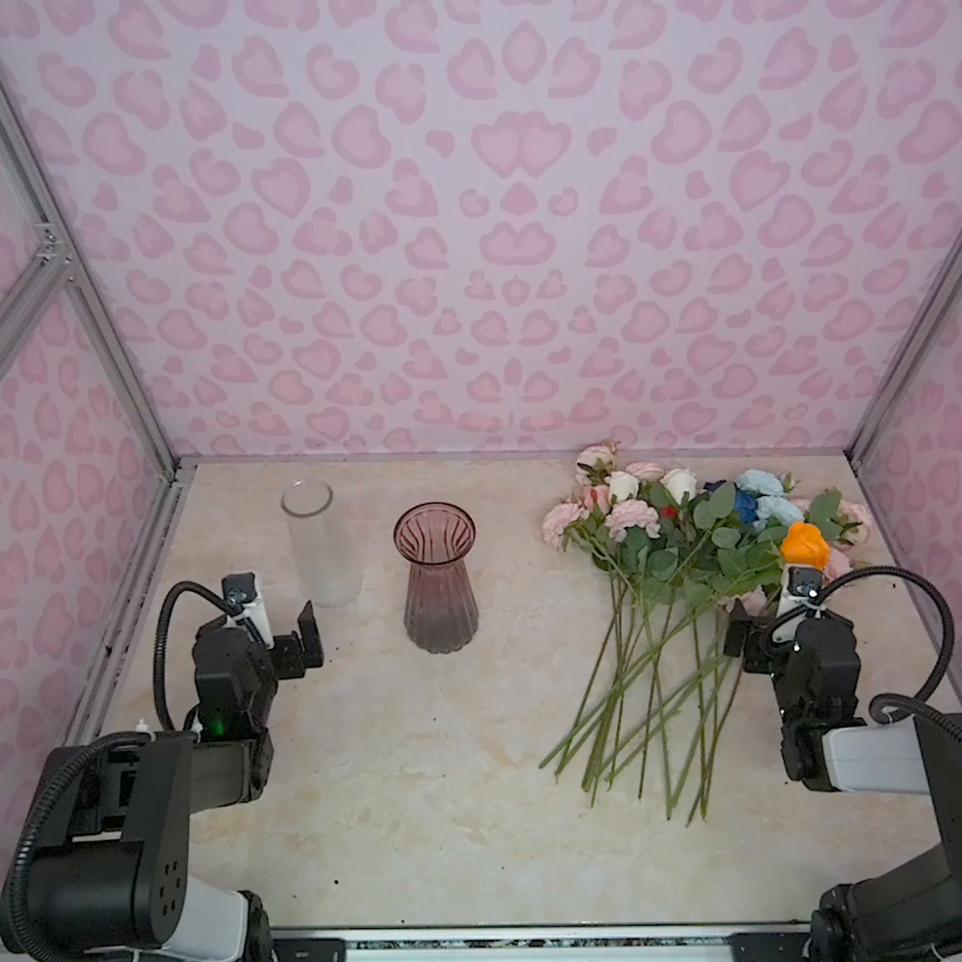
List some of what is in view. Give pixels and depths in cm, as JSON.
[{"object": "tall clear ribbed glass vase", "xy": [306, 498], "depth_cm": 92.1}, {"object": "aluminium frame post", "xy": [921, 343], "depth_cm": 106.6}]
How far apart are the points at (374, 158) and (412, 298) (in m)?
0.197
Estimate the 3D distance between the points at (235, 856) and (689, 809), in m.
0.531
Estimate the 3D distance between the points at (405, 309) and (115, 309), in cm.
41.8
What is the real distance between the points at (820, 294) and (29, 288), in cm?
104.9
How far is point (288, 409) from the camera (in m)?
1.195
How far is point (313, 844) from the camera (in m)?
0.840
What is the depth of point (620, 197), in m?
0.944
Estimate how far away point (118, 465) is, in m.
1.138
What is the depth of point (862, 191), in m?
0.934
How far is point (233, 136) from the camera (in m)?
0.878
